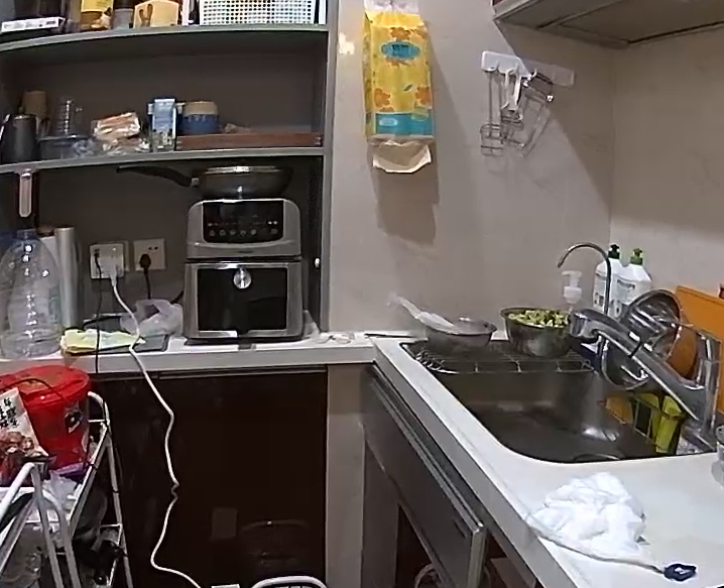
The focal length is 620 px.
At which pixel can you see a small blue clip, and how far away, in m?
(677, 572), 0.524 m

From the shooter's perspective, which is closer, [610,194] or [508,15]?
[508,15]

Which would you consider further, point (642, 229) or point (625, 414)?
point (642, 229)

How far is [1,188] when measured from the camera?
1258 millimetres

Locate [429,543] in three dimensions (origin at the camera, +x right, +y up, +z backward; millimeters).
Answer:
(115, -416, -979)

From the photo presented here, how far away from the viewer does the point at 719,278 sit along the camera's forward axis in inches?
44.72

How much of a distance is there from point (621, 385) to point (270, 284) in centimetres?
77.9

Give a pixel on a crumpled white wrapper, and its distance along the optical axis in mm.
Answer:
[591,513], 619 mm

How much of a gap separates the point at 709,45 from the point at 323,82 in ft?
2.82

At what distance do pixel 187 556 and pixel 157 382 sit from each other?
19.06 inches

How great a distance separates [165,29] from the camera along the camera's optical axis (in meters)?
1.27

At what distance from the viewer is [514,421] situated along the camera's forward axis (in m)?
1.37

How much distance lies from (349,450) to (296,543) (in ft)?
1.01

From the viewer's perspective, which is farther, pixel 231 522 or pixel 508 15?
pixel 231 522

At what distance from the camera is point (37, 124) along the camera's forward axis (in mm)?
1322

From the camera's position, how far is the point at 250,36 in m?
1.35

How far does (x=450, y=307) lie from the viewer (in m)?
1.49

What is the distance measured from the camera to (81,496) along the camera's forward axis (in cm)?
96.7

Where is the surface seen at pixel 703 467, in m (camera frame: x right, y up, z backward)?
(0.503, -0.230, -0.785)

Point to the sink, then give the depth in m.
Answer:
[546,410], 1.449 m
